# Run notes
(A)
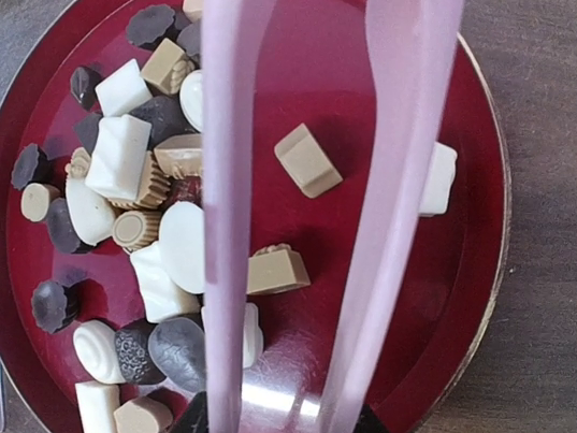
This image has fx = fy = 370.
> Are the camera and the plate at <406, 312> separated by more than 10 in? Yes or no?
No.
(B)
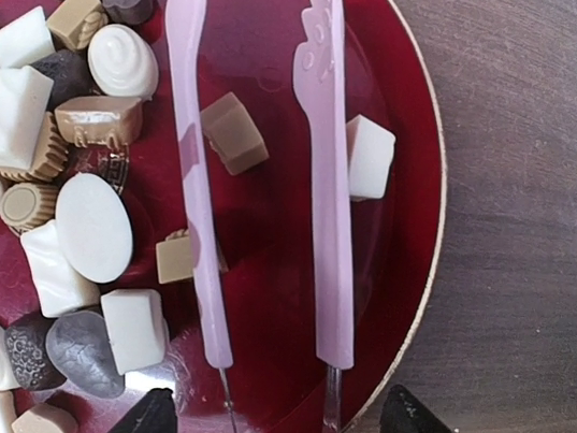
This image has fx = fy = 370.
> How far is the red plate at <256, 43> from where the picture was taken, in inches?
5.6 in.
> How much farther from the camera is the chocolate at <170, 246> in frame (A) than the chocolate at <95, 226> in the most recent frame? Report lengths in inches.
1.4 in.
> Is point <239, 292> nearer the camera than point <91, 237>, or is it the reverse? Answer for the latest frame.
Point <91, 237>.
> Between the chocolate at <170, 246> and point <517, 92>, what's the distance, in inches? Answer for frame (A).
6.6 in.
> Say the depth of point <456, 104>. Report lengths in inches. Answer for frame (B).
6.0 in.
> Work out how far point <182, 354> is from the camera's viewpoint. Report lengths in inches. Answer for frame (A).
5.3 in.
